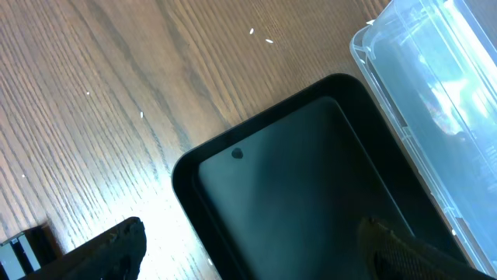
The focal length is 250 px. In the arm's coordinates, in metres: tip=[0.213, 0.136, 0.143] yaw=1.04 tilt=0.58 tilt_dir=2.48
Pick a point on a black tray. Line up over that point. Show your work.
Black tray: at (304, 171)
Where the gripper would land: (235, 193)
Gap right in the image ≈ 0.069 m
Gap up in the image ≈ 0.021 m
Image right, in the arm's axes = (cos(yaw), sin(yaw)) = (cos(1.04), sin(1.04)) = (0.506, 0.862)
Image up, in the arm's axes = (-sin(yaw), cos(yaw)) = (-0.862, 0.506)
Move = gap right · image right + gap up · image up = 0.069 · (0.506, 0.862) + 0.021 · (-0.862, 0.506) = (0.017, 0.070) m
Target = tip + move = (0.213, 0.136) + (0.017, 0.070) = (0.230, 0.206) m
Distance to move = √(0.017² + 0.070²) = 0.072 m
Already lined up (within 0.02 m)? 0.072 ≥ 0.02, so no
